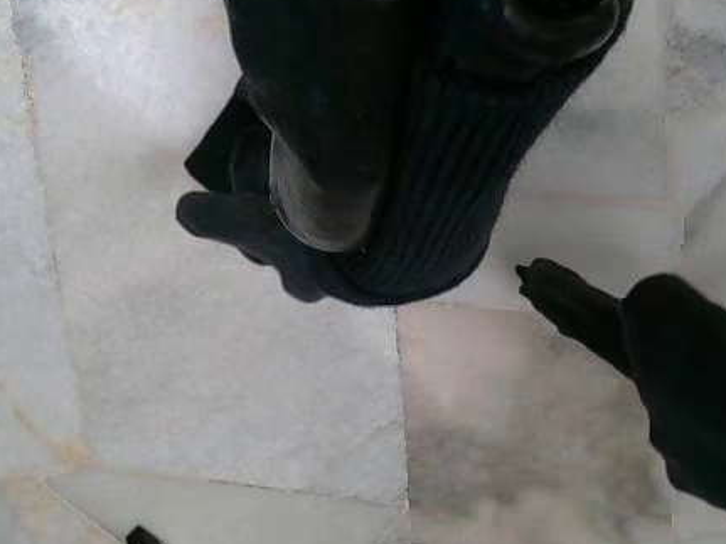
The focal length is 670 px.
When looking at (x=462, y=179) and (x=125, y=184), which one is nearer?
(x=462, y=179)

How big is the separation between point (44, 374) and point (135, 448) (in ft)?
0.373

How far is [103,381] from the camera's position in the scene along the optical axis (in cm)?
65.5

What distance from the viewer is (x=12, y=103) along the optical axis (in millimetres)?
598

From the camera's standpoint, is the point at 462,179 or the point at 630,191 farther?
the point at 630,191

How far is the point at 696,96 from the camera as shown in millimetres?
657

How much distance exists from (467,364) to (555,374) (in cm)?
9.5

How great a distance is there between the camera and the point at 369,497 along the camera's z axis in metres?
0.708

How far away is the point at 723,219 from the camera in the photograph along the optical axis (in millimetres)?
690

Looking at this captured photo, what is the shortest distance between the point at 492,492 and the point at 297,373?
0.253 m

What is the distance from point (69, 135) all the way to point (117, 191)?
0.205ft

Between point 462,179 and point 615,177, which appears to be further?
point 615,177

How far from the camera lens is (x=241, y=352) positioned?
0.661 m

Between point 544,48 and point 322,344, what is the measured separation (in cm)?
60.7

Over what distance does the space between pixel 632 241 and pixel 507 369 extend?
0.181 metres

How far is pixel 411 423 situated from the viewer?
693mm

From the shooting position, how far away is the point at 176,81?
1.986 feet

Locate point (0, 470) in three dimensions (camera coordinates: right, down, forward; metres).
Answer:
(-0.358, 0.197, 0.662)

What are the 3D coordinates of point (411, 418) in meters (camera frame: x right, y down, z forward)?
(0.050, 0.151, 0.691)

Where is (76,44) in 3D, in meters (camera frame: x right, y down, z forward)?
(-0.250, -0.199, 0.592)

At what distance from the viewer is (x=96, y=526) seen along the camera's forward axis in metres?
0.684
